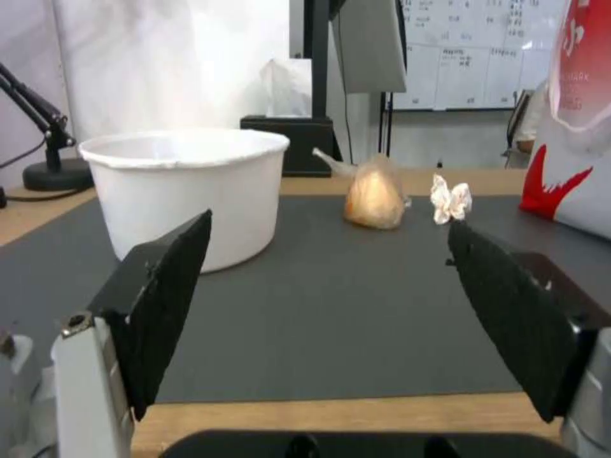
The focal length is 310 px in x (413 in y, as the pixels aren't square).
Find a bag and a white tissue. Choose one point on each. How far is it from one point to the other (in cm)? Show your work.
Bag: pixel (567, 185), depth ≈ 41.5 cm
White tissue: pixel (452, 204), depth ≈ 44.4 cm
Offset in the image plane ≈ 14.5 cm
Depth offset = 44.4 - 41.5 = 2.9 cm
Straight-line distance = √(offset in the image plane² + depth offset²) = √(14.5² + 2.9²) = 14.8 cm
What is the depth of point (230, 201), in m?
0.288
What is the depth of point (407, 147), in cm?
310.8
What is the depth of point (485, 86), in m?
2.870
